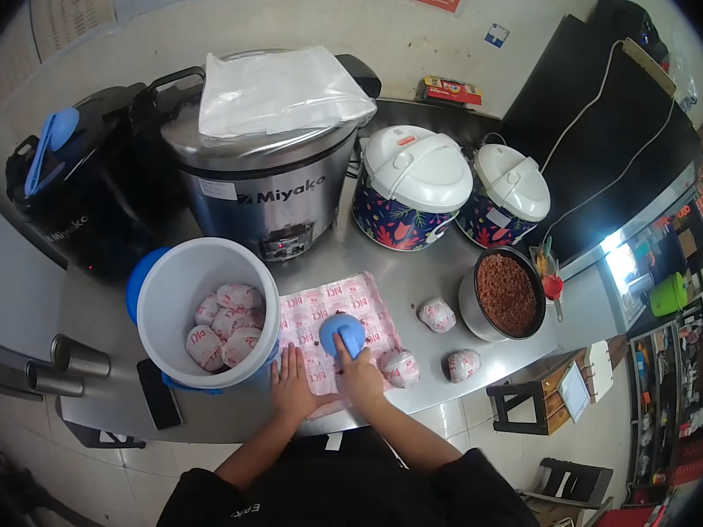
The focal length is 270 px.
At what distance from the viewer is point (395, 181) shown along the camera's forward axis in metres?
0.490

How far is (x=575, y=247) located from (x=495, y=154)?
0.421m

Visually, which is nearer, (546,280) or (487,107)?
(546,280)

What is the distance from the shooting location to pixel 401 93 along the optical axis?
65.6 centimetres

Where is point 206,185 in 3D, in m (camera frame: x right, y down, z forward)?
(-0.215, -0.115, 0.347)

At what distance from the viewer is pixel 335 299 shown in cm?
60.3

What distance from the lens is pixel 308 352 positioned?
0.543 m

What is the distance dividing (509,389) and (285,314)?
1343 millimetres

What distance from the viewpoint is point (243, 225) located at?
484 mm

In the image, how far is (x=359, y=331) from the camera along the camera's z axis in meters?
0.551

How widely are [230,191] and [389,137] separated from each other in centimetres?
35.6

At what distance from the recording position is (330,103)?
0.325 meters

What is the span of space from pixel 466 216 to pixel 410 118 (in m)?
0.393

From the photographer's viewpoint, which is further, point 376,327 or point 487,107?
point 487,107

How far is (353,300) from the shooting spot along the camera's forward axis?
0.609 m

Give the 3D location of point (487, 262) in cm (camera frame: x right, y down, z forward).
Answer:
(34.6, -0.2, 62.7)

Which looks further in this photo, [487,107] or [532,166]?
[487,107]

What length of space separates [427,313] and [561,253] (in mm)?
501

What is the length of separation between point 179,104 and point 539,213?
834 millimetres

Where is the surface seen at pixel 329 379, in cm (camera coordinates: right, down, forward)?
(-4.5, 24.3, 52.6)

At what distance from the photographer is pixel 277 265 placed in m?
0.625
